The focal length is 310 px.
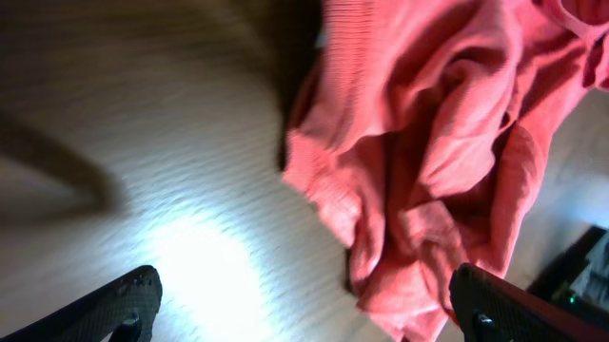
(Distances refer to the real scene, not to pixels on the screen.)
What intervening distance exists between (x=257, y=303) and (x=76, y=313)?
0.108 meters

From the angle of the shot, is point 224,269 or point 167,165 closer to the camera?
point 167,165

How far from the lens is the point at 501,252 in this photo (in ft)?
0.559

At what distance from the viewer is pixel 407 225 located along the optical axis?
162mm

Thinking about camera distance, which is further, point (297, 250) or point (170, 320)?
point (297, 250)

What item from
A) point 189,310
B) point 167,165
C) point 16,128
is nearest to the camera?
point 16,128

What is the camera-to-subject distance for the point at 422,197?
0.512 ft

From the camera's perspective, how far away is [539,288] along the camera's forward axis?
44.1 centimetres

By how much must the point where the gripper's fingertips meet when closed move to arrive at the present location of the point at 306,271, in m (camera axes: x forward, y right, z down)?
(0.080, 0.001, 0.023)

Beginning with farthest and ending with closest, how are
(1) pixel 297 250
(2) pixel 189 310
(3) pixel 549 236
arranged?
(3) pixel 549 236 → (1) pixel 297 250 → (2) pixel 189 310

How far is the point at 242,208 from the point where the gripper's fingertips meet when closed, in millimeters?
56

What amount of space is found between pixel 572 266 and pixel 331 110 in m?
0.551

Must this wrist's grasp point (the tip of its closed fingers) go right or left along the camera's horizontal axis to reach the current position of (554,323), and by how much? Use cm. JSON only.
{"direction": "right", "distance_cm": 4.9}

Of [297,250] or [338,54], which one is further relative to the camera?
[297,250]

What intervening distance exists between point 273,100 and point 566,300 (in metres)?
0.510

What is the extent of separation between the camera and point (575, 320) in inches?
2.36

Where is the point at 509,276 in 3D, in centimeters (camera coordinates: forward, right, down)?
(36.4, 24.1, 12.6)

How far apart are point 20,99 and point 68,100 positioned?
1.1 centimetres

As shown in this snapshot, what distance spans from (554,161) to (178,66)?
401mm

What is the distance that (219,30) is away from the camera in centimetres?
11.4

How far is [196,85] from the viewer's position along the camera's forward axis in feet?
0.379

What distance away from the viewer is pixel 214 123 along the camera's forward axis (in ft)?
0.404

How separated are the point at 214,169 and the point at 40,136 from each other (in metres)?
0.057

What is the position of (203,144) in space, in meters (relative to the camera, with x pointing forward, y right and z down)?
(0.123, -0.041, -0.011)

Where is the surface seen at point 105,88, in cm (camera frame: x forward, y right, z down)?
(10.0, -6.6, -2.7)

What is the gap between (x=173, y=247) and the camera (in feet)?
0.419

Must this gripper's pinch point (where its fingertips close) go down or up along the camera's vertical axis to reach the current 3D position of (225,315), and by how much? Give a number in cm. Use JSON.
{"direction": "down", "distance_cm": 3.8}
